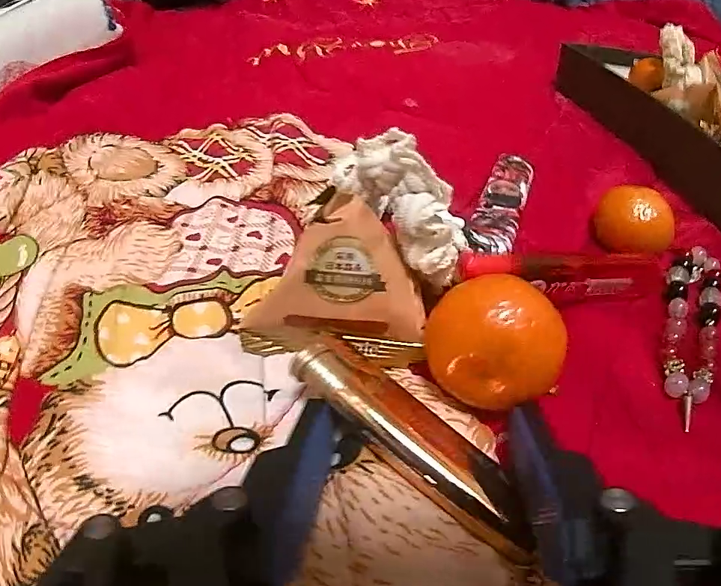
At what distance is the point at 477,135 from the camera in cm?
24.4

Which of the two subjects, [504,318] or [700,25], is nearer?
[504,318]

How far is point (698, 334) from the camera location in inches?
5.37

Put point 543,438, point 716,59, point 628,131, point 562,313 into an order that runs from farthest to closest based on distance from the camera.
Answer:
point 716,59
point 628,131
point 562,313
point 543,438

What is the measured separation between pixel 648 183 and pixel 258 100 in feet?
0.81

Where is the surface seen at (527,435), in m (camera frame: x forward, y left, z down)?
(0.095, -0.037, 0.033)

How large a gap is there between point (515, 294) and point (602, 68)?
247mm

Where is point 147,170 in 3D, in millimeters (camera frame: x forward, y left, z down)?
(211, 111, -62)

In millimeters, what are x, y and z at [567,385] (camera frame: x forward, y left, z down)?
(130, -64, 29)

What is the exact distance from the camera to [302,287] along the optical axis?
0.408ft

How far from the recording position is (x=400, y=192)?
0.12 metres

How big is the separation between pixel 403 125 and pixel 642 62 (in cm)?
20.3

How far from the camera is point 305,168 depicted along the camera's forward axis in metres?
0.21

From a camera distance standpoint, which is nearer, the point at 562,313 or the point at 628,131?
the point at 562,313

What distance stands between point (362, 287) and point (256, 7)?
0.53 meters

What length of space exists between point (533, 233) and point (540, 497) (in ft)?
0.41

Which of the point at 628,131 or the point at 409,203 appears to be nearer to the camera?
the point at 409,203

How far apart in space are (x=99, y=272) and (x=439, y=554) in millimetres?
150

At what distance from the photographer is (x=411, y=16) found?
460 mm

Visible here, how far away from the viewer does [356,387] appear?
0.12 meters

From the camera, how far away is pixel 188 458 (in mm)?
111

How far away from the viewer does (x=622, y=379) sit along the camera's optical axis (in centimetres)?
12.8

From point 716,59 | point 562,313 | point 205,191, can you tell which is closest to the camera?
point 562,313
